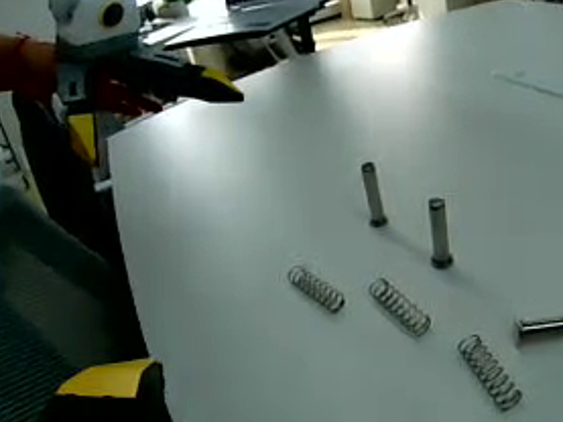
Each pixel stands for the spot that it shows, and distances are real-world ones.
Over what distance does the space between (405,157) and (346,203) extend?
3.77 inches

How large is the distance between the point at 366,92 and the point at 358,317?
1.404ft

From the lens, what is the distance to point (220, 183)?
0.51 m

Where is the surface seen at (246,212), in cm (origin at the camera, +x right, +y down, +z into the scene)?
(-3.6, 0.1, 44.0)

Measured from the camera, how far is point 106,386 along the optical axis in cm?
9.9

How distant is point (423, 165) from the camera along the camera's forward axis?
42.2cm

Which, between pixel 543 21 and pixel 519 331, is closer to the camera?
pixel 519 331

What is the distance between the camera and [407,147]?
46.1 centimetres

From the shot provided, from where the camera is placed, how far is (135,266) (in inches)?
16.34

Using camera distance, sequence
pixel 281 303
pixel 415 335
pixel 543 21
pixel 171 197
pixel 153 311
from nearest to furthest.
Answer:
pixel 415 335 < pixel 281 303 < pixel 153 311 < pixel 171 197 < pixel 543 21

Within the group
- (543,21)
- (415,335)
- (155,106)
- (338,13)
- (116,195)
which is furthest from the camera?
(338,13)

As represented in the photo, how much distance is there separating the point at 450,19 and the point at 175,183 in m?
0.80

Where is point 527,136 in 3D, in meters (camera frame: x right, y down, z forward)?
(0.267, -0.080, 0.410)

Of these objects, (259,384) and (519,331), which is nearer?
(519,331)

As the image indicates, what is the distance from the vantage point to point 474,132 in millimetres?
448

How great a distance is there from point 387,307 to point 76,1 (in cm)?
35.9

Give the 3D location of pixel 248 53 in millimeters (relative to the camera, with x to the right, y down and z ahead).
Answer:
(-232, -953, 2531)

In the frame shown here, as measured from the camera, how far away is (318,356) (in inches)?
10.76

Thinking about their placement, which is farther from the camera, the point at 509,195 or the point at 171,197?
the point at 171,197

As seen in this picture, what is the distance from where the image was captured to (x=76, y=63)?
1.152 ft

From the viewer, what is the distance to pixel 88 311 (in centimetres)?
35.1

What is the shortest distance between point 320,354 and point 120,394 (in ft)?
0.64

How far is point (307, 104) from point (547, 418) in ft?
1.81
